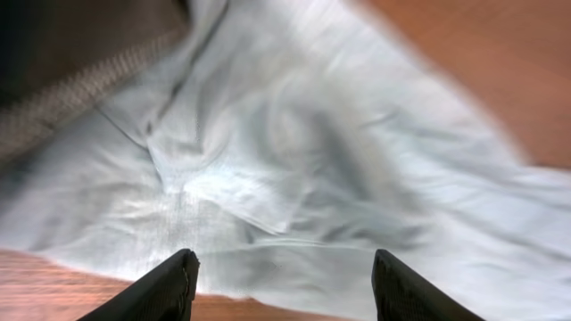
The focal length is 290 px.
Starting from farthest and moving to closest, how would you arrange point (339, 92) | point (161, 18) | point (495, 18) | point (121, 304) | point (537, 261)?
point (537, 261), point (495, 18), point (339, 92), point (161, 18), point (121, 304)

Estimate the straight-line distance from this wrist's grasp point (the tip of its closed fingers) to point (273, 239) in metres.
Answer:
0.098

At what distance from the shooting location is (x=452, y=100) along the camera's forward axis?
0.717 feet

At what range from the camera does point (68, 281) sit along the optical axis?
15.9cm

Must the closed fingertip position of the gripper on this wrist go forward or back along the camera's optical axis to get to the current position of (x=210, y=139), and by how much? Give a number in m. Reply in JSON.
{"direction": "forward", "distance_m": 0.074}

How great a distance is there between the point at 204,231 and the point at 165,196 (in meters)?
0.032

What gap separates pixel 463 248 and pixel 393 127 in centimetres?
13.1

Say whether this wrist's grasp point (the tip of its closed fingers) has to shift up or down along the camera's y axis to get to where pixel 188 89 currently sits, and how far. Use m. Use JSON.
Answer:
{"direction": "up", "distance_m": 0.074}

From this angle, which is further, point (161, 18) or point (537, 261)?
point (537, 261)

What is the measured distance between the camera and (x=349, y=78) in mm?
190

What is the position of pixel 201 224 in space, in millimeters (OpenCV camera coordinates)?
(-52, 38, 176)

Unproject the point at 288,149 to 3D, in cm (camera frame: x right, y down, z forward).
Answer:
(0.2, -0.8, 18.5)

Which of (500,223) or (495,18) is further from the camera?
(500,223)

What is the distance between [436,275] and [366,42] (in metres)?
0.197

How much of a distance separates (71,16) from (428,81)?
0.220 meters

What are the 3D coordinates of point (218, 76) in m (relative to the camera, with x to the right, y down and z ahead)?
(-0.039, -0.049, 0.166)

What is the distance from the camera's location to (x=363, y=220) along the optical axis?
0.211 m

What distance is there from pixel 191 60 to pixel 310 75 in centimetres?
7.1

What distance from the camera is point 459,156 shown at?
0.229 meters

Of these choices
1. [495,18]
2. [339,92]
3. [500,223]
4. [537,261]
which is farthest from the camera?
[537,261]

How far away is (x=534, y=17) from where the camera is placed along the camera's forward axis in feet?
0.755

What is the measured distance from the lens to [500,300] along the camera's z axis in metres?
0.272

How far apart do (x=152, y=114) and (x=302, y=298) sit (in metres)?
0.157

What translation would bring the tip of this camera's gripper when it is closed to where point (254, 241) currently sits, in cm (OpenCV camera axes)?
(-1.9, 1.8, 9.3)

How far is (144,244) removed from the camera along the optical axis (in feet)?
0.550

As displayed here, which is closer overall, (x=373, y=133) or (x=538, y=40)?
(x=373, y=133)

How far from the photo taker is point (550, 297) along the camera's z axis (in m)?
0.294
